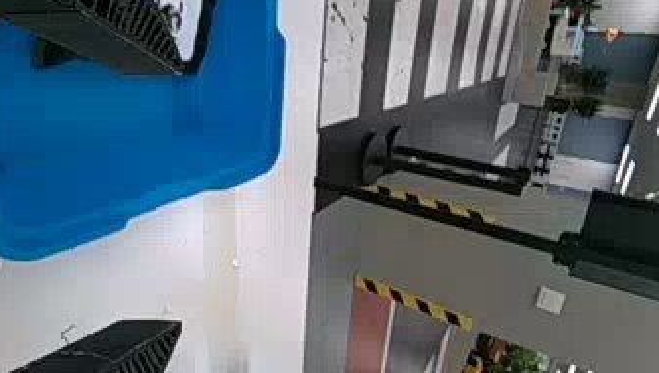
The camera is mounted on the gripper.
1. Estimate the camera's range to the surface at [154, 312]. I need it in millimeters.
417 millimeters.
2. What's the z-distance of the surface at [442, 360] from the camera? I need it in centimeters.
711.4 centimeters.
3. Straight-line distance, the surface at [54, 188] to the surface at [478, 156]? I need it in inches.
228.6 inches.
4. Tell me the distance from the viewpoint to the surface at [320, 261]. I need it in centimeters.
239.7 centimeters.
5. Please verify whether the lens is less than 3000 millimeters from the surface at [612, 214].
Yes.
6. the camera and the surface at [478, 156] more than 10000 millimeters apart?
No.
